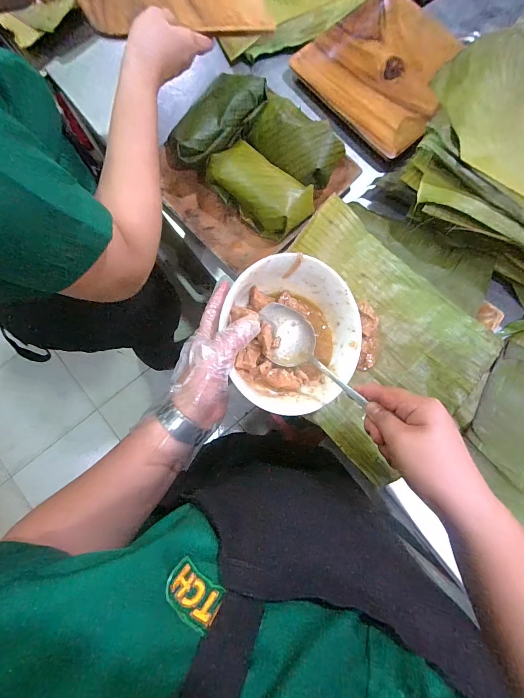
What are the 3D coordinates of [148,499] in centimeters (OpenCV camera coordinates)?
(-10.8, 14.3, 31.0)

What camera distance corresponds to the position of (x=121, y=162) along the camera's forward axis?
0.356 metres

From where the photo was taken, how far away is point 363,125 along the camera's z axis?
22.08 inches

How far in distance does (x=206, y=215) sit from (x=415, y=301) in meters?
0.344

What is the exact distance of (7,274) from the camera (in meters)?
0.536

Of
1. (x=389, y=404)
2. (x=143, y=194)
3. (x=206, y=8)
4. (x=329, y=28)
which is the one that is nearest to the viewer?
(x=389, y=404)

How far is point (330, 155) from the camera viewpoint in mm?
470

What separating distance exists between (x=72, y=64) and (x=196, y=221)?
40.7 centimetres

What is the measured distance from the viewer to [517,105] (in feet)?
1.458

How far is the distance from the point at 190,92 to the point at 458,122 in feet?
1.466

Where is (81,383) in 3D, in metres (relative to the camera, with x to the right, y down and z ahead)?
(-0.757, 0.146, 1.370)

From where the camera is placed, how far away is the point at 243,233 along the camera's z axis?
0.513 metres

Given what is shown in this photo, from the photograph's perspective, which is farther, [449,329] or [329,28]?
[329,28]

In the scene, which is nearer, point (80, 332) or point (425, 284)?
point (425, 284)

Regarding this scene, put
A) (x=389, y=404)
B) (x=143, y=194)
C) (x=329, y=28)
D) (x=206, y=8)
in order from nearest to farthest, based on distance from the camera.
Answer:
(x=389, y=404) < (x=143, y=194) < (x=206, y=8) < (x=329, y=28)

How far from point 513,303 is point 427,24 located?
0.549 m

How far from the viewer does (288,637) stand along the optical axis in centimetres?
16.4

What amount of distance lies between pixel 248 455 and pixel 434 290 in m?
0.485

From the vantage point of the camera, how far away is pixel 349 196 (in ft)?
1.759

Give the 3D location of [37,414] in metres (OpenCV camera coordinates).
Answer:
(-0.963, 0.281, 1.401)

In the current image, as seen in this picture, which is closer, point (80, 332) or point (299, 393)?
point (299, 393)

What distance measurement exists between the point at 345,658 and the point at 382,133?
664 millimetres

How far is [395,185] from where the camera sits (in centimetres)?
50.0
